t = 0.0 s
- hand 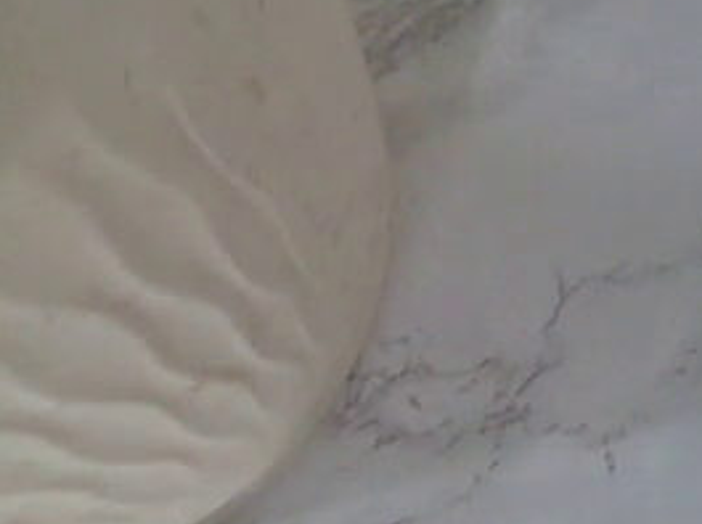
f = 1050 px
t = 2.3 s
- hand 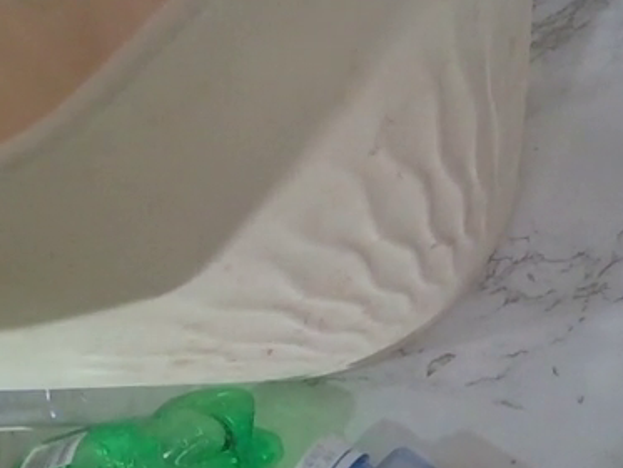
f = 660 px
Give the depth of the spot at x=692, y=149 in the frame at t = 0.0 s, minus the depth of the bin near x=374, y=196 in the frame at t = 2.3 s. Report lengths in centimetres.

16.4 cm

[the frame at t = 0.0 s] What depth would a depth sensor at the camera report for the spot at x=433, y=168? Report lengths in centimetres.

About 30.6 cm

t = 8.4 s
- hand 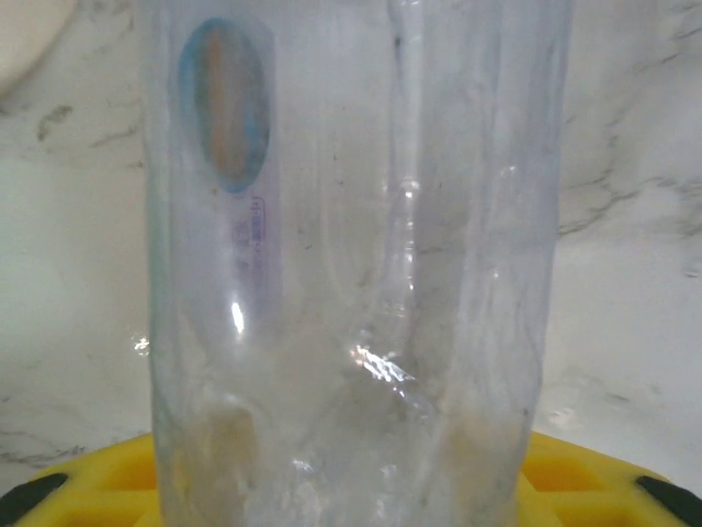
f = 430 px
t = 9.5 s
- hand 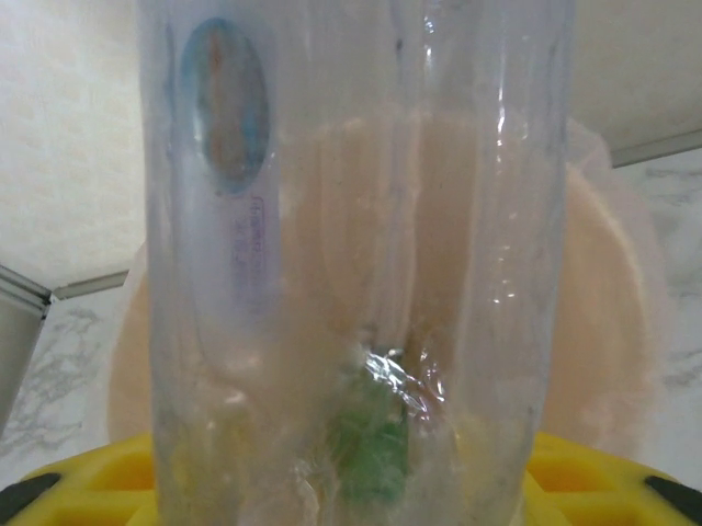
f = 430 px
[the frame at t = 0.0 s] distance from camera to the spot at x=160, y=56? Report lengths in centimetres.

About 12.7 cm

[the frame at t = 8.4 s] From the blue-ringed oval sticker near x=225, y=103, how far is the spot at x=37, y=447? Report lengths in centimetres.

About 12.8 cm

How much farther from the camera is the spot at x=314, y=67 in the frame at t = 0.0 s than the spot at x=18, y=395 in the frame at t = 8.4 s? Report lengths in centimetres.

4.9 cm

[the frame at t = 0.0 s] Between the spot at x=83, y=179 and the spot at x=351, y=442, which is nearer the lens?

The spot at x=83, y=179

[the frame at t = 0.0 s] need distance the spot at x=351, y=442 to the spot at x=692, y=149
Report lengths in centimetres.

About 12.2 cm

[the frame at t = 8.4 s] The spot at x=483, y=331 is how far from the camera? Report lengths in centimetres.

About 12.8 cm

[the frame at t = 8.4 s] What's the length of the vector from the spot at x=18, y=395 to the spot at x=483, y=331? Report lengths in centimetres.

About 15.1 cm

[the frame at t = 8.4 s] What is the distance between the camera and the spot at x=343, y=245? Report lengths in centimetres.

About 13.0 cm

